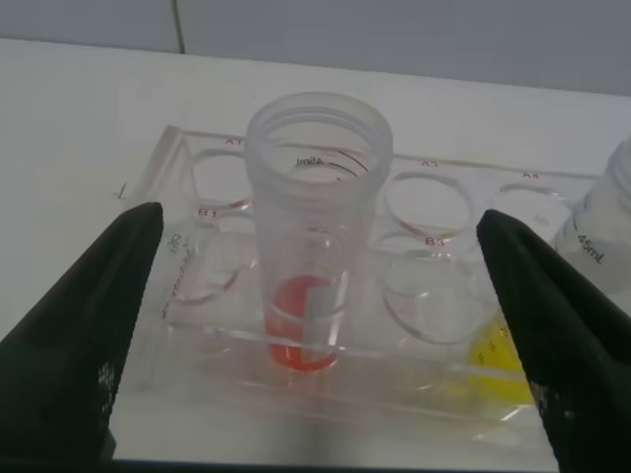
- i need the depth for point (288, 423)
[meters]
- 0.165 m.
- Say how far point (111, 221) is from point (44, 239). [meters]
- 0.034 m.
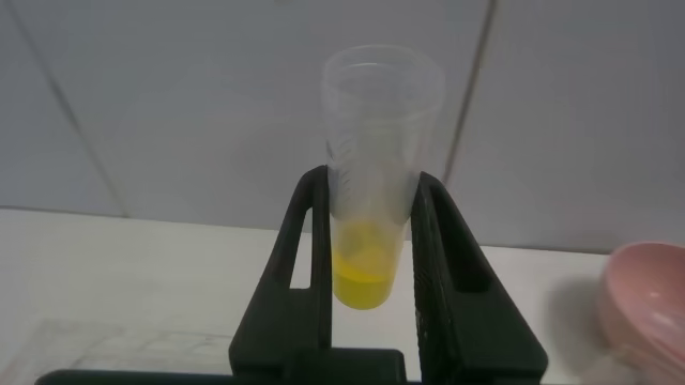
- i need the depth for the glossy pink bowl near (649, 298)
[meters]
- 0.348 m.
- Say how far the glossy pink bowl near (649, 298) is from point (171, 205). [meters]
- 0.535 m.
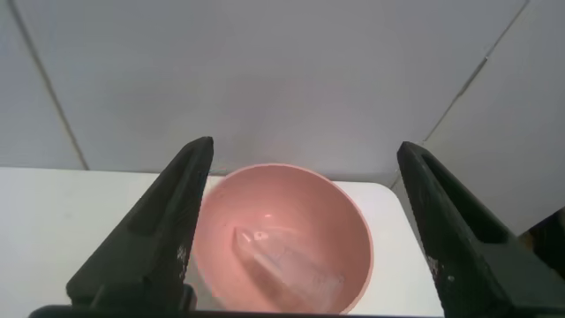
- i need the depth for the empty tube near (286, 265)
[meters]
- 0.267 m.
- Say how far point (238, 202) is from the empty tube near (286, 265). [meters]
- 0.073 m.
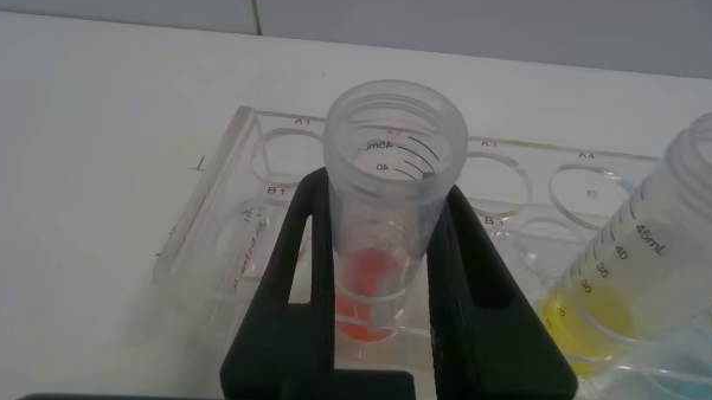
- i need the depth for point (507, 56)
[meters]
- 0.303 m.
- Say how far point (282, 101) is from point (594, 187). [meters]
- 0.206 m.
